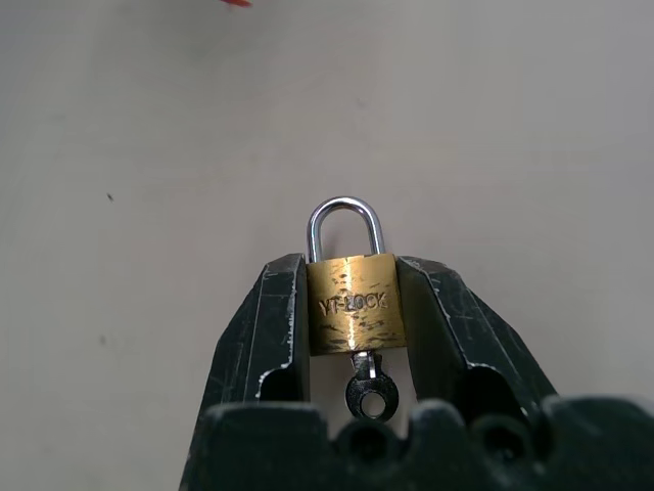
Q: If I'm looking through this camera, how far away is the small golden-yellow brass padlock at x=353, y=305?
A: 9.4 centimeters
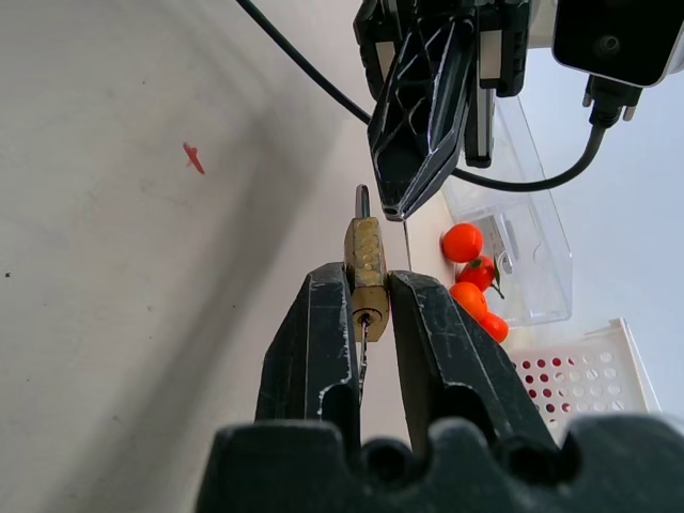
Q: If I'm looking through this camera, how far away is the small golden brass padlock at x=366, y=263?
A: 10.2 centimeters
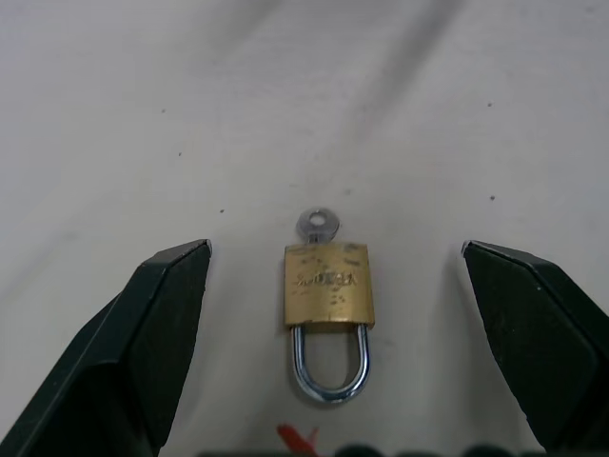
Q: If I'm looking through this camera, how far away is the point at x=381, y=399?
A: 8.6 centimeters
